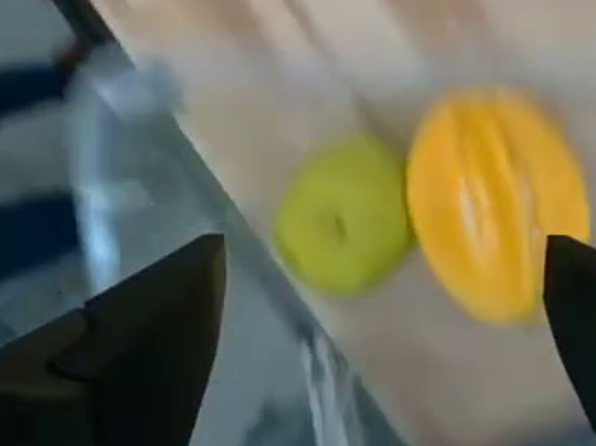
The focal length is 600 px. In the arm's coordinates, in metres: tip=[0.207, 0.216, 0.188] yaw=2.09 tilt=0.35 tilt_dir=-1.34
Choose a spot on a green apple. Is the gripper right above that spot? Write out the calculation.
Green apple: pixel (345, 213)
Going straight down, the gripper lands at: (476, 111)
Error right in the picture ≈ -0.051 m
Error up in the picture ≈ -0.045 m
Picture right, in the arm's axes = (cos(yaw), sin(yaw)) = (cos(2.09), sin(2.09)) = (-0.496, 0.868)
Picture up, in the arm's axes = (-sin(yaw), cos(yaw)) = (-0.868, -0.496)
Move = error right * picture right + error up * picture up = -0.051 * (-0.496, 0.868) + (-0.045) * (-0.868, -0.496) = (0.064, -0.022) m
Goal = tip + move = (0.207, 0.216) + (0.064, -0.022) = (0.271, 0.194) m
Length of the move = sqrt(0.064^2 + (-0.022)^2) = 0.068 m
Lined up (within 0.02 m)? 0.068 >= 0.02, so no
